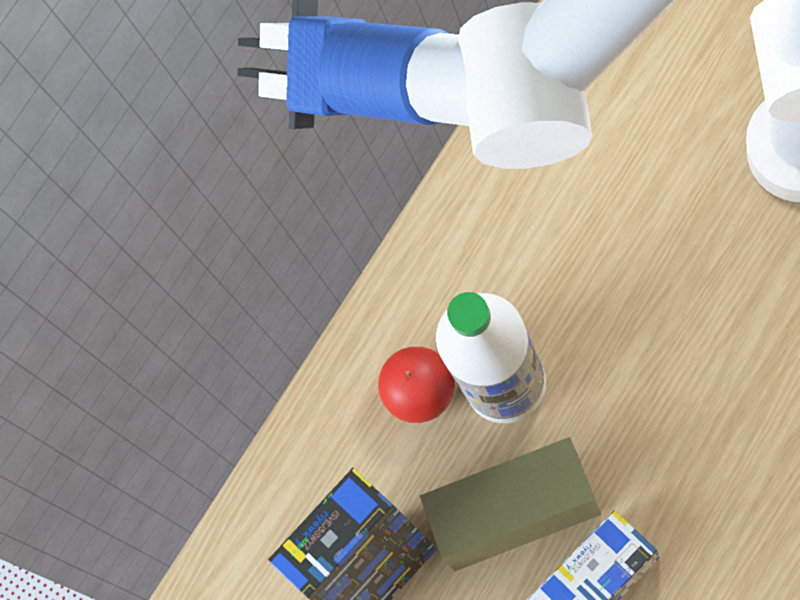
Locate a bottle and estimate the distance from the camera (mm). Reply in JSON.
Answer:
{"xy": [491, 356], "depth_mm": 1383}

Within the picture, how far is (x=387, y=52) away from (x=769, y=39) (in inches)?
13.56

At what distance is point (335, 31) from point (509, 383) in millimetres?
355

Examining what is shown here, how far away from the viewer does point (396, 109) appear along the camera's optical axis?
1.155 m

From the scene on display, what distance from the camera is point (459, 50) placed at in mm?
1120

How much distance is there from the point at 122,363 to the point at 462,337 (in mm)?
753

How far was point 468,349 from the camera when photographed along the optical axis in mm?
1377

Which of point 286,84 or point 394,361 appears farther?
point 394,361

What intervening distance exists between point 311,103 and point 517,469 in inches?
15.09

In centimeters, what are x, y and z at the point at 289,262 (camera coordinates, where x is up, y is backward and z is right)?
(4.5, -230.1, -13.4)

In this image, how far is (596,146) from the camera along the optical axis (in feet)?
5.206

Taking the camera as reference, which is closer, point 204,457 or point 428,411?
point 428,411

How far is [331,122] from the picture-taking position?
2.200 m

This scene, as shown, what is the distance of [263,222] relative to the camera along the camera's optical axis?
2175 millimetres

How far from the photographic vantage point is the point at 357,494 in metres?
1.342

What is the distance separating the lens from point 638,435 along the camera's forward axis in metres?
1.509

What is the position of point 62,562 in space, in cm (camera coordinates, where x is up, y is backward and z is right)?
(-29.9, -216.3, -38.4)

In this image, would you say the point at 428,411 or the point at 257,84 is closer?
the point at 428,411
